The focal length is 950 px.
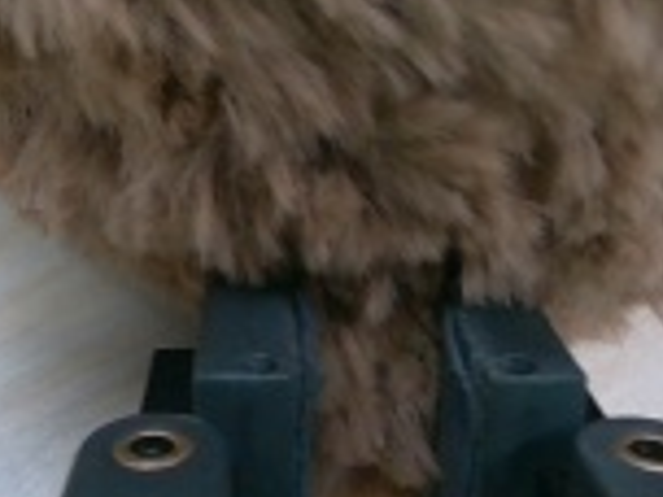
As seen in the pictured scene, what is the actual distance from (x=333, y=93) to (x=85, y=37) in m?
0.019

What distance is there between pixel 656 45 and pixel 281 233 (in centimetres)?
3.2

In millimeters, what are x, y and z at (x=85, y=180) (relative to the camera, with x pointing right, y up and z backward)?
(-21, 6, -80)

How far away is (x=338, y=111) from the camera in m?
0.073

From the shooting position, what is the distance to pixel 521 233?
0.081 meters

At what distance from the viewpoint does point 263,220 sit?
0.259 ft

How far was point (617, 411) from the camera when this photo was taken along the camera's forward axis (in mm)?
129

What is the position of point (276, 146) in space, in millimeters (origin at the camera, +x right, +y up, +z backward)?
(-4, 8, -75)

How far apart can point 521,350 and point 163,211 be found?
0.103ft

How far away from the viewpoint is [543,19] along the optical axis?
70 millimetres

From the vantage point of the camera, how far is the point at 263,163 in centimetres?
7.6

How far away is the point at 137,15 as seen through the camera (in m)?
0.069

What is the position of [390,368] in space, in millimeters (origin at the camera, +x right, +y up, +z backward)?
(5, -11, -87)

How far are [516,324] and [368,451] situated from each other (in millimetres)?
19

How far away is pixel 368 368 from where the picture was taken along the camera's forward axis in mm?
87

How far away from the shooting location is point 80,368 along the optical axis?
0.399 ft

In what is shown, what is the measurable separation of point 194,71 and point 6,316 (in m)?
0.066

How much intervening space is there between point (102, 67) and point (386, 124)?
22 millimetres
